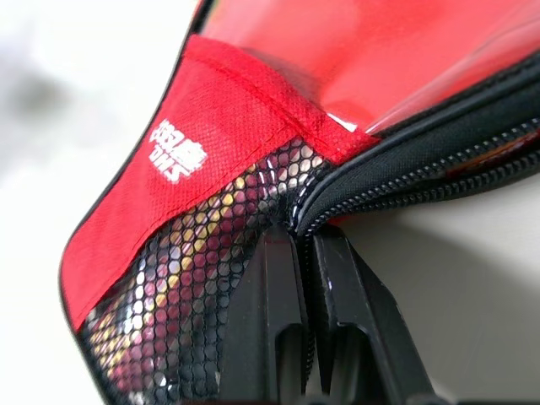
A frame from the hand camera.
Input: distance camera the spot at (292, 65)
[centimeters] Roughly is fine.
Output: Roughly 11cm.
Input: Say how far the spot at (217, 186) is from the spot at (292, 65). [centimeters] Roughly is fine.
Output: The distance is about 5cm.
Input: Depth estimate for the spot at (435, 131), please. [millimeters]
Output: Maybe 66mm.
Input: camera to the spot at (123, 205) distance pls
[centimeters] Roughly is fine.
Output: About 12cm.
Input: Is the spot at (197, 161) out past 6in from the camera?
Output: Nope
